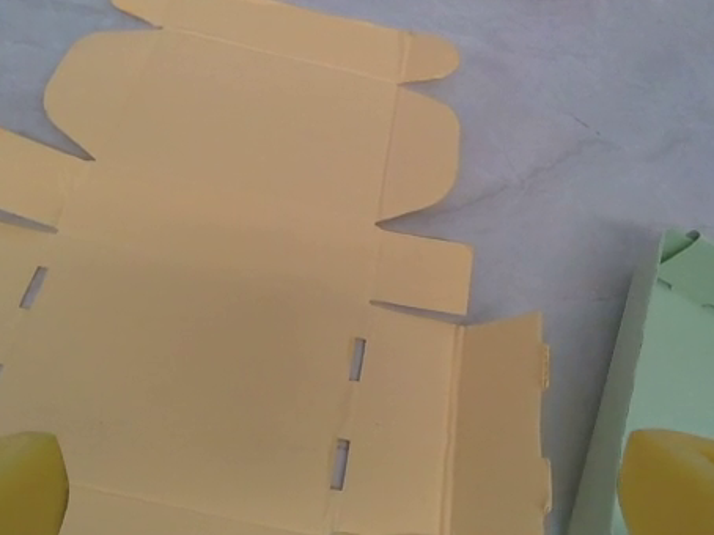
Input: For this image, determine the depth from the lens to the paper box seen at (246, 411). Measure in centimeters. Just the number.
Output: 25.3
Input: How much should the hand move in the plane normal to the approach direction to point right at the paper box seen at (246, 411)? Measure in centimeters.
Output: left: 3.8 / down: 10.5
